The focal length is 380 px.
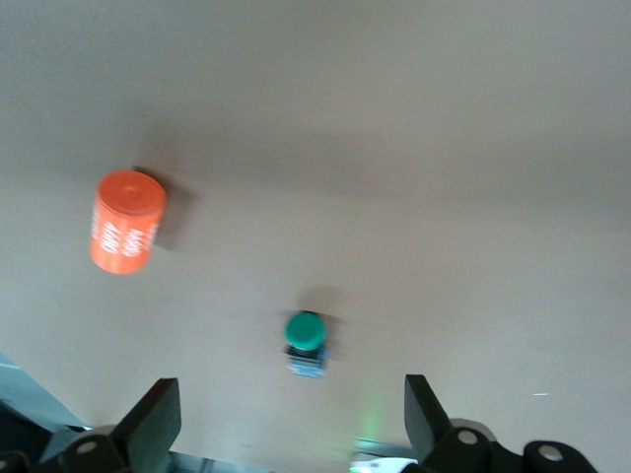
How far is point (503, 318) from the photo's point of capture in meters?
0.328

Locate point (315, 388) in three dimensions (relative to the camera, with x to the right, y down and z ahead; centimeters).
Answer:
(-0.5, 18.9, 48.7)

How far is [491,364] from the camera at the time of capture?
376 millimetres

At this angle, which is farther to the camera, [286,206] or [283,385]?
[283,385]

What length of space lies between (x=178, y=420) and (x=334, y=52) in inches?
7.72

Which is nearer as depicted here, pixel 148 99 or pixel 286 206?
pixel 148 99

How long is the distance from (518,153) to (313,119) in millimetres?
126

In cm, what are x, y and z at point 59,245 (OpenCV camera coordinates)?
(-26.2, 0.5, 38.3)

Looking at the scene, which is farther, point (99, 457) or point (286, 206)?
point (286, 206)

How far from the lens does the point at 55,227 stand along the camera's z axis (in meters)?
0.364

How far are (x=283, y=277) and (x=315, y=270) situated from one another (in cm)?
3.4

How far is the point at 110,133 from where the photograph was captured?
277 millimetres

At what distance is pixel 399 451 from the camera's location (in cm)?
57.5

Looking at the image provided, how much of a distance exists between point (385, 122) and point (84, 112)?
211 millimetres

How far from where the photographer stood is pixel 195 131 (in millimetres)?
262

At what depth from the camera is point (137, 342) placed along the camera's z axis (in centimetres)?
49.6

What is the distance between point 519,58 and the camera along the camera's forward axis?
0.194 metres

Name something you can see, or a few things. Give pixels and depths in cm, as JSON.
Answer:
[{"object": "orange cylinder", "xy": [126, 222], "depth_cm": 27.5}]
